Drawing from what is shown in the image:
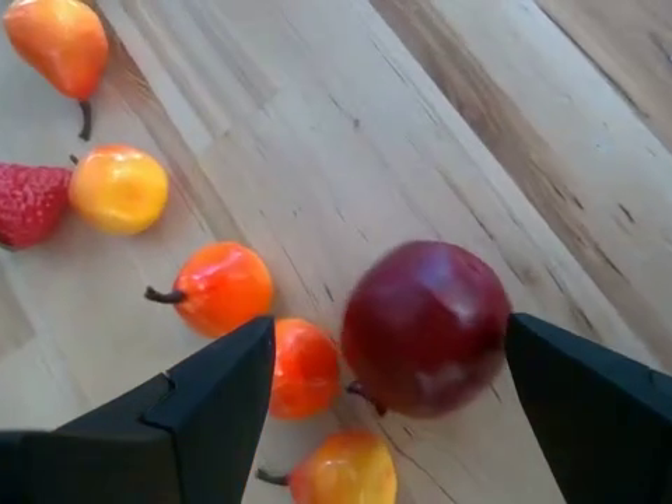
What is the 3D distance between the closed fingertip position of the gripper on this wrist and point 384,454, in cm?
5.2

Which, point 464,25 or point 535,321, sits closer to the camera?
point 535,321

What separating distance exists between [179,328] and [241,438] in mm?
99

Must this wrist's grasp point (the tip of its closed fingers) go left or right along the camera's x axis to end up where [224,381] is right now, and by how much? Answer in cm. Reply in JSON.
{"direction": "left", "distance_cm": 3.3}

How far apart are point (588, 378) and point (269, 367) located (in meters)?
0.062

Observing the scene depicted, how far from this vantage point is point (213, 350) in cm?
8.4

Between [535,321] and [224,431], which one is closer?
[224,431]

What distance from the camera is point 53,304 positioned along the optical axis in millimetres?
185

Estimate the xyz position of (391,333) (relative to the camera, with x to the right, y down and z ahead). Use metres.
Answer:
(0.014, 0.021, 0.113)

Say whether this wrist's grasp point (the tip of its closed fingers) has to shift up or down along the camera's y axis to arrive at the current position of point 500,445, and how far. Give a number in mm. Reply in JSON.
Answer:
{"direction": "down", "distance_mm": 44}

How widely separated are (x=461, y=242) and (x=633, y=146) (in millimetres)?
64

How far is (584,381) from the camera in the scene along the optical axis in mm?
74

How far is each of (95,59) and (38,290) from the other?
95 mm

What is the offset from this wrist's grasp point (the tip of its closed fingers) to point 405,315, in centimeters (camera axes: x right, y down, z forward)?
(0.2, -0.3, 0.4)

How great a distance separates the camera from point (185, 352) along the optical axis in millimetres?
171

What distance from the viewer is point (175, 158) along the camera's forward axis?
0.180 meters

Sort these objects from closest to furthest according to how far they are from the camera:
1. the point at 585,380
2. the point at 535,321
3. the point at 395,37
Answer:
the point at 585,380
the point at 535,321
the point at 395,37

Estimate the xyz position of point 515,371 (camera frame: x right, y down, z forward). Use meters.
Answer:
(0.040, 0.027, 0.098)

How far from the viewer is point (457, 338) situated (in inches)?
4.31

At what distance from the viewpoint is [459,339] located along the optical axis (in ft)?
0.360

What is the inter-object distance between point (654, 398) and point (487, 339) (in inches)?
1.98

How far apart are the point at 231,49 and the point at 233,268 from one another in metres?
0.091

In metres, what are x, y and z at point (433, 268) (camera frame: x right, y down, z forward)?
(0.025, 0.004, 0.115)

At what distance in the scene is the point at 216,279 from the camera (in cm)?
14.3

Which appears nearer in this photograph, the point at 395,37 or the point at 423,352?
the point at 423,352

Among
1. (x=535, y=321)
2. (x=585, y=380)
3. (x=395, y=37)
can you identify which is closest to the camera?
(x=585, y=380)

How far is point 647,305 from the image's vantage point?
13.8cm
